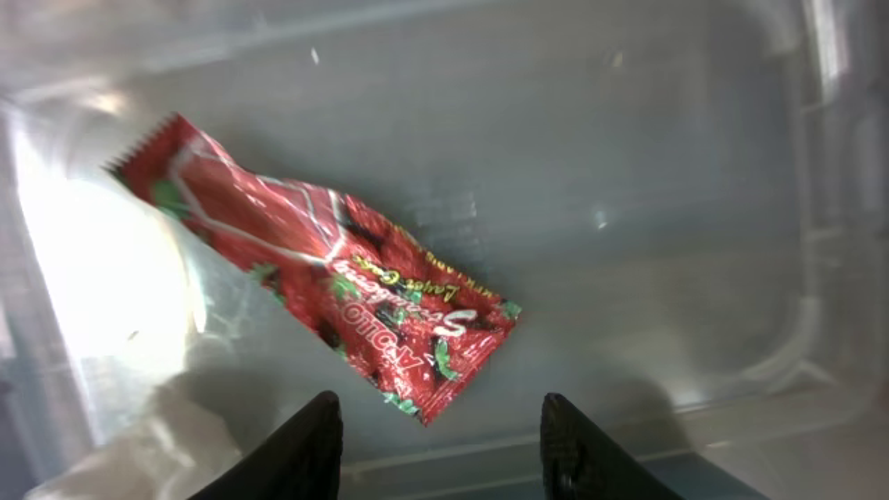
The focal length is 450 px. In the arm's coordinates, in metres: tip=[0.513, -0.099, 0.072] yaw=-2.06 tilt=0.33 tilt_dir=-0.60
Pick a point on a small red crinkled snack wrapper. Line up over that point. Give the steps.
Small red crinkled snack wrapper: pixel (411, 321)
Spot straight below the gripper: (433, 336)
Error right in the image ≈ -0.007 m
Error up in the image ≈ 0.005 m
Image right, in the arm's axes = (cos(yaw), sin(yaw)) = (cos(-2.06), sin(-2.06)) = (-0.470, -0.883)
Image up, in the arm's axes = (-sin(yaw), cos(yaw)) = (0.883, -0.470)
Move = error right × image right + error up × image up = -0.007 × (-0.470, -0.883) + 0.005 × (0.883, -0.470) = (0.008, 0.004) m
New position = tip + move = (0.513, -0.099) + (0.008, 0.004) = (0.521, -0.095) m
Distance to move = √(0.008² + 0.004²) = 0.009 m
Lined up before the move (within 0.02 m)? 0.009 < 0.02, so yes
